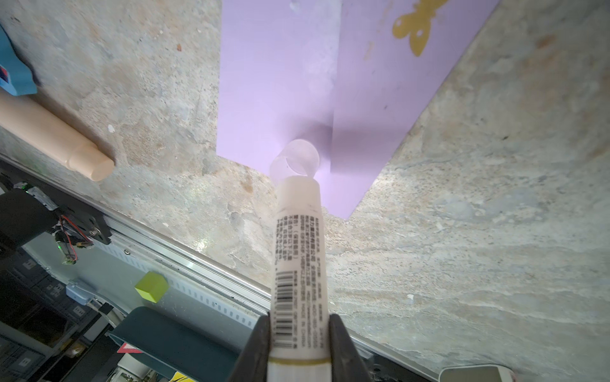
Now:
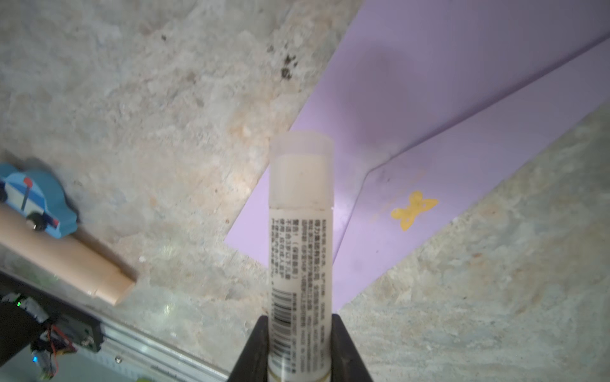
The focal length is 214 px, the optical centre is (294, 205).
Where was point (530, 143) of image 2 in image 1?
out of view
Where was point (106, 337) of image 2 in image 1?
[112, 230]
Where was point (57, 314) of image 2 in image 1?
[64, 205]
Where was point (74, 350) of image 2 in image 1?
[90, 243]
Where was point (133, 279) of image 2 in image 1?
[111, 157]
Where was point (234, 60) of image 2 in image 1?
out of view
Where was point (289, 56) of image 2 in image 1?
out of view
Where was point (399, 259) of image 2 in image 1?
[408, 72]
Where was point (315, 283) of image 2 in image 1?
moved
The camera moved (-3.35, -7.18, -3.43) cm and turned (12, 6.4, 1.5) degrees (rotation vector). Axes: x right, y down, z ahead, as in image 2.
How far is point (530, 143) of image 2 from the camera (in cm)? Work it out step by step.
Match in image 1: out of view, so can't triangulate
Depth by eye ≈ 10.7 cm
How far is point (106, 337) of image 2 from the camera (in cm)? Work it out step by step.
Match in image 1: (112, 230)
Lens distortion: small, but non-square pixels can throw off triangulation
Depth by eye ≈ 30.7 cm
